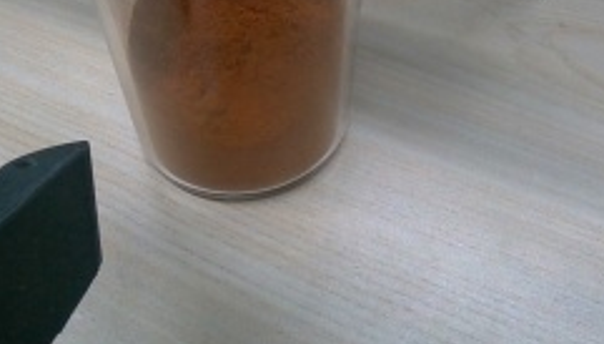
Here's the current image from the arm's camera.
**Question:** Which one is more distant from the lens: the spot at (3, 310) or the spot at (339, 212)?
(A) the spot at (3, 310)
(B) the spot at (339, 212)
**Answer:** (B)

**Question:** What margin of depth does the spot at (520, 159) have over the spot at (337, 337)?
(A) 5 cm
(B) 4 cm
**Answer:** (B)

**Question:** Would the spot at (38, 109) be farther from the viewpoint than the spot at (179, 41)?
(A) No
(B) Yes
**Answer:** (B)

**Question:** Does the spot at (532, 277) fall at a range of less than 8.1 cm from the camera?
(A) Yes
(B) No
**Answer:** (B)

